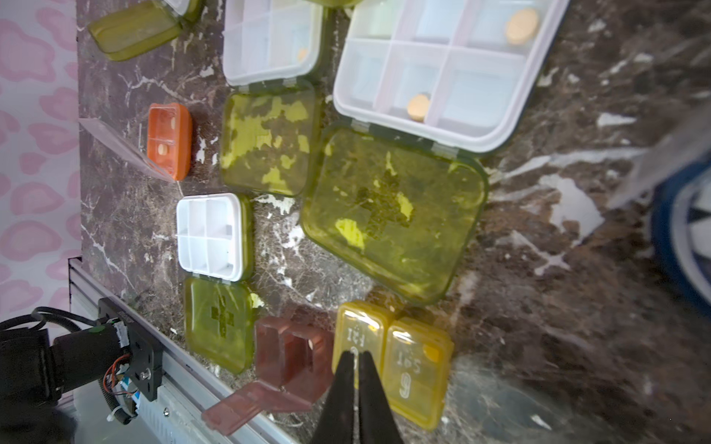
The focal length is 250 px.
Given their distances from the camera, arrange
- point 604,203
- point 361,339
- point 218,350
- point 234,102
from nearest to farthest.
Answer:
point 604,203 → point 361,339 → point 234,102 → point 218,350

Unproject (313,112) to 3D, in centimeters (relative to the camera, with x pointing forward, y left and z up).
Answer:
(16.7, 2.8, 6.8)

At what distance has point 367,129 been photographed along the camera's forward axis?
0.447 feet

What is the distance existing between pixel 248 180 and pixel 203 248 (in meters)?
0.068

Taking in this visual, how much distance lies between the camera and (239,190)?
213 millimetres

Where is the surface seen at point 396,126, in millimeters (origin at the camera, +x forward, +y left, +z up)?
(126, -21, 45)

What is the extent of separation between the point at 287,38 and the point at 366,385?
17.9cm

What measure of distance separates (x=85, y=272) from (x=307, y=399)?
0.565 metres

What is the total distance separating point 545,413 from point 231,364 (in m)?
0.224

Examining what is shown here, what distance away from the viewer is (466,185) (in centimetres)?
12.3

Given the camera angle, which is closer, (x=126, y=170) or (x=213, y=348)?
(x=213, y=348)

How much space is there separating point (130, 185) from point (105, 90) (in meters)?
0.157

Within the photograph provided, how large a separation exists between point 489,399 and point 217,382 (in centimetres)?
24.7

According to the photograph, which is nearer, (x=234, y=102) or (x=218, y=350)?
(x=234, y=102)

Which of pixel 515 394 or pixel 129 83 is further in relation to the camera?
pixel 129 83

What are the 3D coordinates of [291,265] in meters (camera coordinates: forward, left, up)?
(0.187, 0.048, -0.030)

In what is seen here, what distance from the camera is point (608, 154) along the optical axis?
3.82 inches

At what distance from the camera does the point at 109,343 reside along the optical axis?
1.049ft

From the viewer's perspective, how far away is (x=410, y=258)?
0.138 metres

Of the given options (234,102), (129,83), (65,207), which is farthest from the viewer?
(65,207)

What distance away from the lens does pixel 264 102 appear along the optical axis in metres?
0.193

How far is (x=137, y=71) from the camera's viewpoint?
0.311 metres

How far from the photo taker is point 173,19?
0.763 ft
